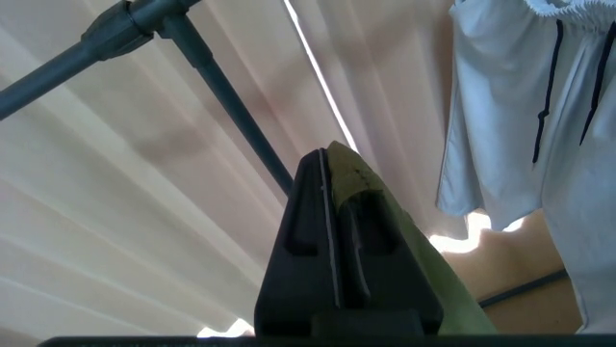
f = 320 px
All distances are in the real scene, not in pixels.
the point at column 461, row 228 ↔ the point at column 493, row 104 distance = 0.699 metres
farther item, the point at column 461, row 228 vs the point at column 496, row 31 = The point at column 461, row 228
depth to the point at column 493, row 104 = 0.469 metres
